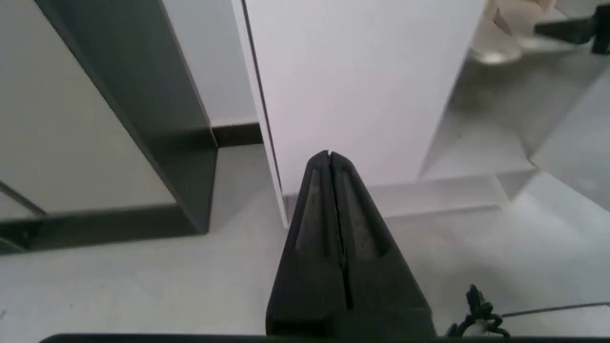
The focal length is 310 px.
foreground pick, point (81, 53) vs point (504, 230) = point (81, 53)
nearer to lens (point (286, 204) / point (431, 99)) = point (431, 99)
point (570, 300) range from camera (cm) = 60.9
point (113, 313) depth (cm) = 63.0
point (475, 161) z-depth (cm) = 62.4
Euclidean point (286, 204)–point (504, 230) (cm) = 49.7
